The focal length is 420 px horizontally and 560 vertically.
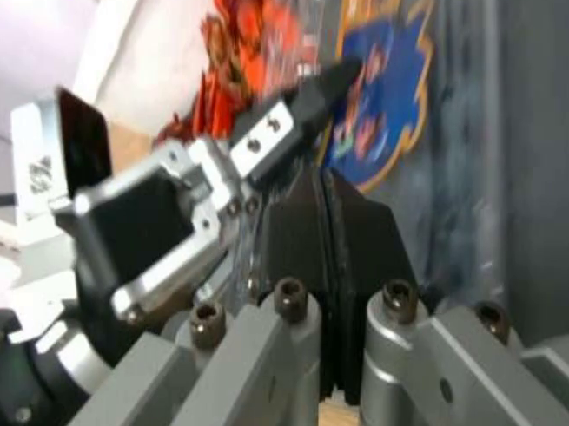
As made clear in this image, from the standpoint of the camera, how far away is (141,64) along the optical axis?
1.195 feet

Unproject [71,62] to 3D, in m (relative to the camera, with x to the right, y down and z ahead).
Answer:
(-0.470, -0.248, 0.912)

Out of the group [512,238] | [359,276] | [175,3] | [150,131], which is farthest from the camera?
[150,131]

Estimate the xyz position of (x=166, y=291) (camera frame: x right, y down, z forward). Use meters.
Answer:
(-0.046, 0.023, 0.166)

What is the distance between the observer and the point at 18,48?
0.877m

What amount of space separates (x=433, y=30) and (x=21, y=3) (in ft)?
2.991

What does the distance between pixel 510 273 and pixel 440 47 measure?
8.4 cm

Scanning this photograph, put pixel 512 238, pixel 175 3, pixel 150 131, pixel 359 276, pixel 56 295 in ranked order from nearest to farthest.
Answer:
pixel 359 276, pixel 512 238, pixel 56 295, pixel 175 3, pixel 150 131

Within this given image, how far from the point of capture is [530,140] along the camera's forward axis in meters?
0.140

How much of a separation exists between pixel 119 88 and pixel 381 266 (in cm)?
33.4

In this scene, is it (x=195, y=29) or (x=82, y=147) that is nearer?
(x=82, y=147)

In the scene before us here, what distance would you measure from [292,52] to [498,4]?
119 mm

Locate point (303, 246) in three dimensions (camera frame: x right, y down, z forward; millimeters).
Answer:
(5, 7, 109)

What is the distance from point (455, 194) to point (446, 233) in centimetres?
1.2

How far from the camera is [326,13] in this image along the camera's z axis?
0.253m

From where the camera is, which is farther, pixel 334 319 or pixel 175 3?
pixel 175 3

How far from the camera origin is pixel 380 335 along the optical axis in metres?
0.087

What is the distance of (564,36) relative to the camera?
0.139 metres

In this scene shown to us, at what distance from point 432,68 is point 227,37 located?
8.05 inches

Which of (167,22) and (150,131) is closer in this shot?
(167,22)

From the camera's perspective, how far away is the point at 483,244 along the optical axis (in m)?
0.144

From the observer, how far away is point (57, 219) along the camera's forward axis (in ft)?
0.556

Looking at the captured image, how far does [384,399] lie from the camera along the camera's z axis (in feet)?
0.305
